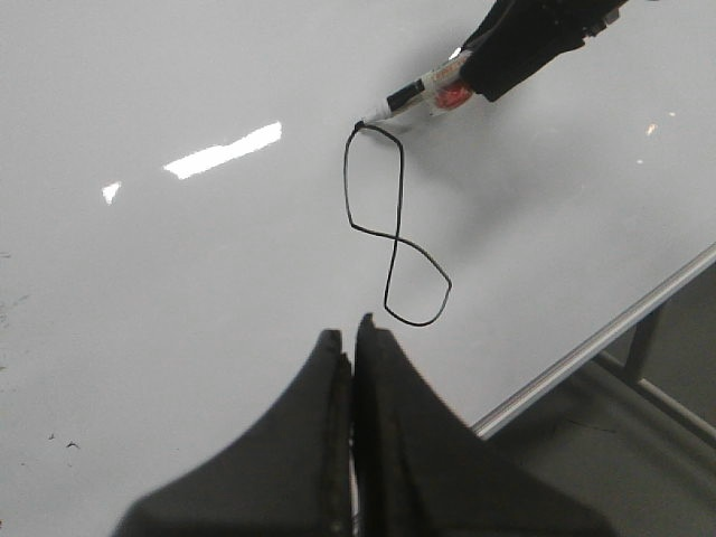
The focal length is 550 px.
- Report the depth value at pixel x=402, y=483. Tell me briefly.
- Pixel x=402, y=483 sits about 0.2 feet away.
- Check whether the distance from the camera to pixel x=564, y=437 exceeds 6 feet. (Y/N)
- N.
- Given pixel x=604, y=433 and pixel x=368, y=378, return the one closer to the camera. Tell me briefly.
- Pixel x=368, y=378, I think.
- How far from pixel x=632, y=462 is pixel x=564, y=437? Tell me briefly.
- roughly 0.5 feet
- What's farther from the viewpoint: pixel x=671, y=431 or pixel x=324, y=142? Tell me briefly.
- Pixel x=671, y=431 is the farther one.
